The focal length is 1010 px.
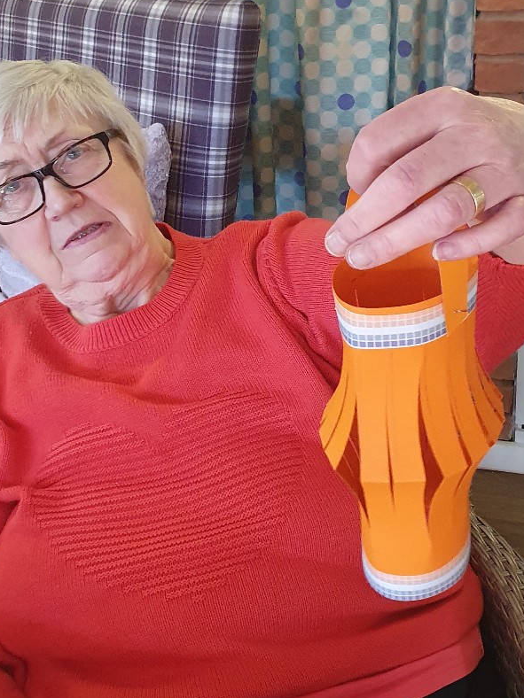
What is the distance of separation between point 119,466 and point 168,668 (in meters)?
0.22

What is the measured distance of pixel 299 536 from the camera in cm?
105

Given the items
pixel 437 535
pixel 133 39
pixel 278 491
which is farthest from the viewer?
pixel 133 39

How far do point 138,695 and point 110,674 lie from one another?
0.05 metres

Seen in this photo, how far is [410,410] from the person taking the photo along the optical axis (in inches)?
25.5

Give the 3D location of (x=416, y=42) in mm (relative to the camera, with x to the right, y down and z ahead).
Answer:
(349, -695, 2283)

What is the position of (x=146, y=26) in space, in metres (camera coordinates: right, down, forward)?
(-0.25, -0.71, 2.20)

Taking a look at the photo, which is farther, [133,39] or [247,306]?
[133,39]

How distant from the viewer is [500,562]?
1.13 m

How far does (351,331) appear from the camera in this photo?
638mm

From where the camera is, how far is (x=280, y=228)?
118cm

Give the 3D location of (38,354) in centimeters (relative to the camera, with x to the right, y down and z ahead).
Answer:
(-26, 1, 117)

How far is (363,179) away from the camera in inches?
28.0

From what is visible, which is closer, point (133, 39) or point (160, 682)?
point (160, 682)

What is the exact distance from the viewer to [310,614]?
1.05 metres

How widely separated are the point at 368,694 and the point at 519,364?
1.28 m

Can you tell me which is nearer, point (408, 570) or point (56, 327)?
point (408, 570)

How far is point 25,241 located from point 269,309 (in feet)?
1.09

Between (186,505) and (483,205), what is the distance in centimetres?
51

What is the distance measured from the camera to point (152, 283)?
4.15 ft

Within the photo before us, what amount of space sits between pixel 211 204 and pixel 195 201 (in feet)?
0.12

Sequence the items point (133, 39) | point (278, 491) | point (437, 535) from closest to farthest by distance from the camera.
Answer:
point (437, 535) < point (278, 491) < point (133, 39)

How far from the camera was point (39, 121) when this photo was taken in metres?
1.21
